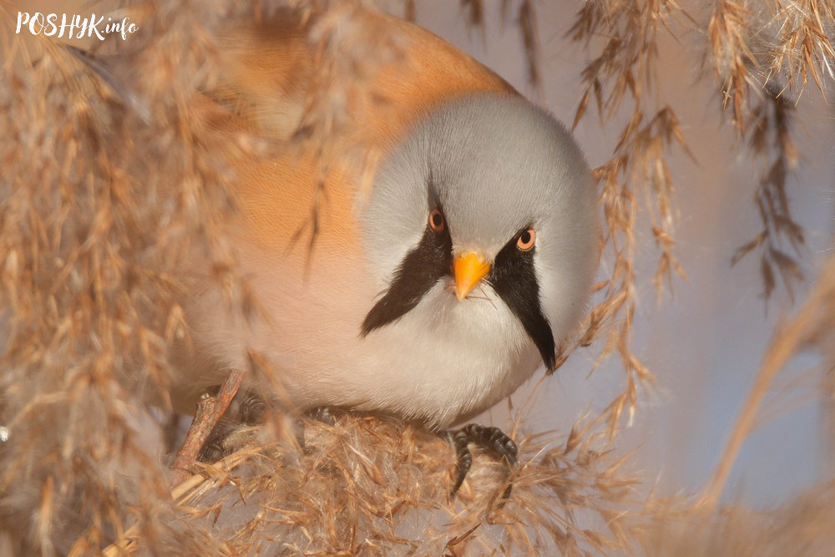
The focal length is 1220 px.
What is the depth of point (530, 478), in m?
0.144
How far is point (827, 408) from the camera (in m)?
0.126
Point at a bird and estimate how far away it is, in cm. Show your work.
Location: (399, 239)
Endpoints: (222, 42), (533, 369)
Apparent size = √((533 - 222)² + (369 - 42)²) = 451 px
Physical size ≈ 5.2 cm
Depth = focal length × physical size / apparent size = 1220 × 5.2 / 451 = 14.1 cm
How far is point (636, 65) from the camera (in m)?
0.148
